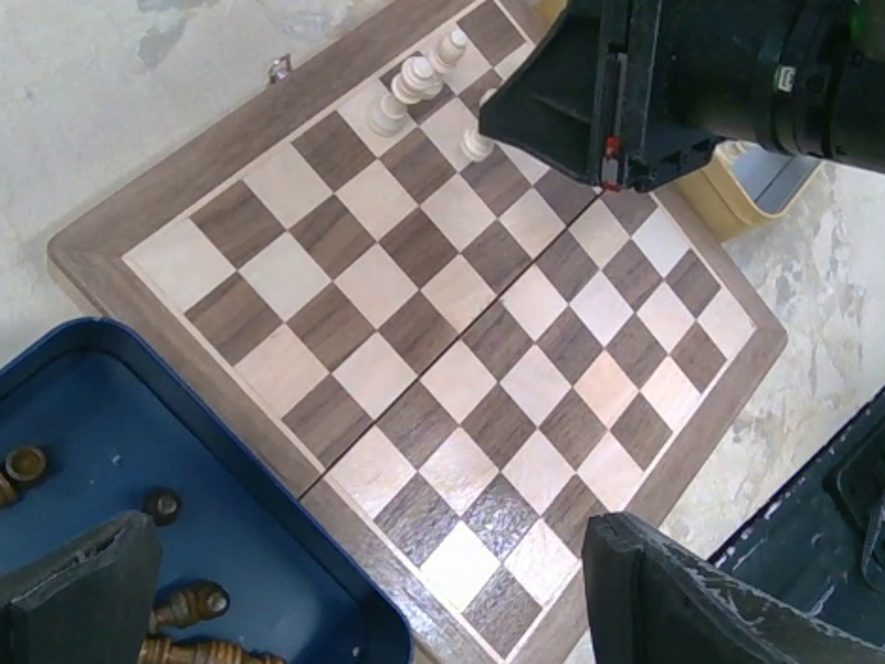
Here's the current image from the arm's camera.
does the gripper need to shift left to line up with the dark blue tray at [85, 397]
yes
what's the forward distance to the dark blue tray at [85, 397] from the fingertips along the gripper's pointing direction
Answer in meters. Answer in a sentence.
The approach-axis offset between the TCP and the dark blue tray at [85, 397] is 0.141m.
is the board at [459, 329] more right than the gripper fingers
yes
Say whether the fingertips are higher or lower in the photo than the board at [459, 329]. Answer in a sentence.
The fingertips are lower in the photo.
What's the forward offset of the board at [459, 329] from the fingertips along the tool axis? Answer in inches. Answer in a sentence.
The fingertips would draw even with the board at [459, 329] after a forward move of 8.0in.
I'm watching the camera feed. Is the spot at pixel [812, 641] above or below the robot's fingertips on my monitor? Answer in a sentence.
The spot at pixel [812, 641] appears below the robot's fingertips in the photo.
